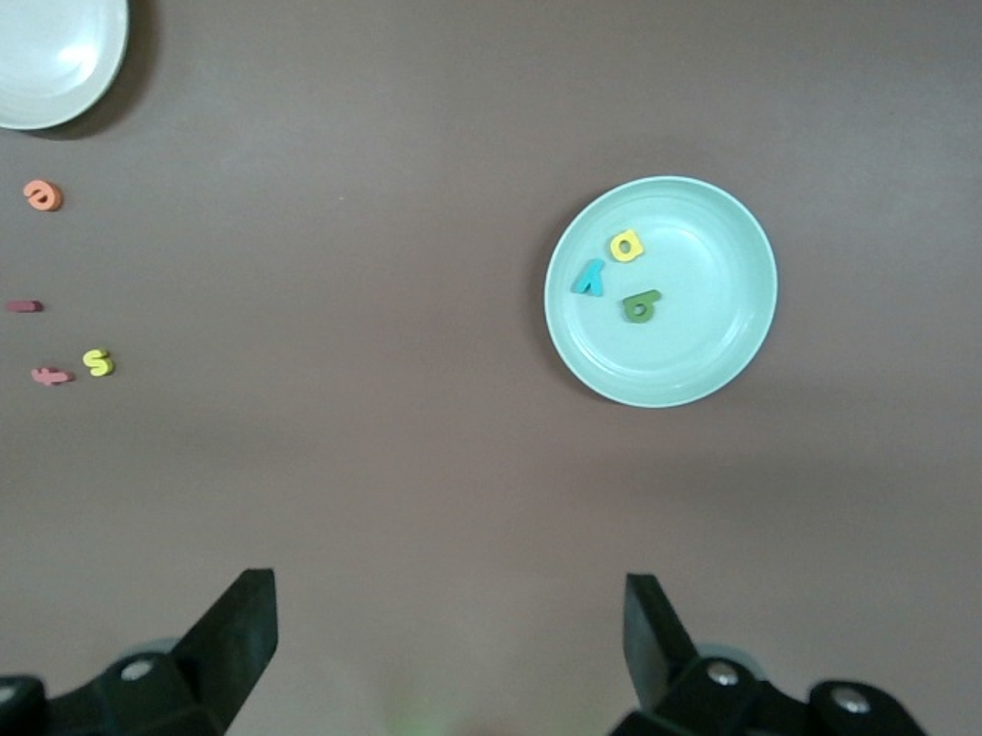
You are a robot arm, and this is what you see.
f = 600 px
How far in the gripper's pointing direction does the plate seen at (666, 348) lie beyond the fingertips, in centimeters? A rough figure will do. 38
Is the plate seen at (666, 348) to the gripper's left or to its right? right
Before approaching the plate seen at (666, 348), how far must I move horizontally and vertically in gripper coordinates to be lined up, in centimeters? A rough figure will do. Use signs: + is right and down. [17, -4]
